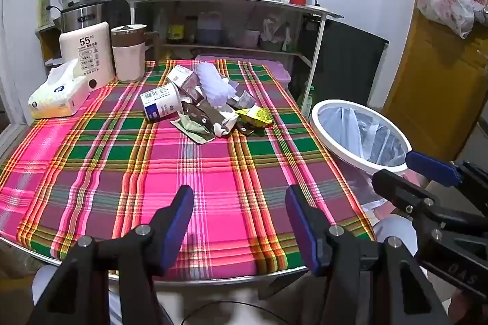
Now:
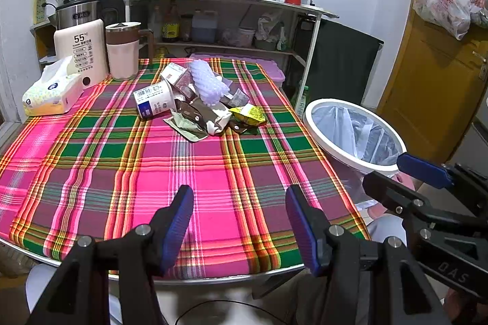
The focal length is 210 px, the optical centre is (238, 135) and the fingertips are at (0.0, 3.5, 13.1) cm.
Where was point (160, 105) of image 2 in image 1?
[166, 107]
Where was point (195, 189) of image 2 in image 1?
[203, 191]
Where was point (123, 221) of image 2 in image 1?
[131, 223]
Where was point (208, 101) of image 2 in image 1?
[215, 103]
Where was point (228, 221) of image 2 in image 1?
[235, 223]
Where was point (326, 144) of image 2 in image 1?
[332, 146]
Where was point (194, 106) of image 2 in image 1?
[201, 108]
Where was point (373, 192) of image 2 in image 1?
[382, 191]
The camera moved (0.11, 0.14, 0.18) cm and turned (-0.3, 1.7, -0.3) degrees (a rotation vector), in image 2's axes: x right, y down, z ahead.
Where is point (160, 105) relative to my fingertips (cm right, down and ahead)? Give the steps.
Same point in image 1: (166, 107)
Lens distortion: small
Without the rotation = (166, 107) rotated by (0.3, -1.7, 0.3) degrees = (159, 105)
Shift in x = 159 − 160 = -1 px, too small to triangulate
Depth ≈ 31.8 cm
Right of the camera ≈ -12.6 cm
Down from the camera ≈ -4.8 cm
Offset = (right, down, depth) − fingertips = (-12.6, -4.8, 31.8) − (0.0, 3.5, 13.1) = (-12.6, -8.3, 18.7) cm
Between the fingers? no
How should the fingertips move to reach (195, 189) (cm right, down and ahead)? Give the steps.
Same point in image 1: (203, 191)
Lens distortion: small
Without the rotation = (203, 191) rotated by (0.3, -1.7, 0.3) degrees = (196, 190)
Shift in x = 196 − 195 = 1 px, too small to triangulate
Depth ≈ 23.0 cm
Right of the camera ≈ -4.8 cm
Down from the camera ≈ 6.2 cm
Offset = (right, down, depth) − fingertips = (-4.8, 6.2, 23.0) − (0.0, 3.5, 13.1) = (-4.8, 2.7, 9.9) cm
Between the fingers? no
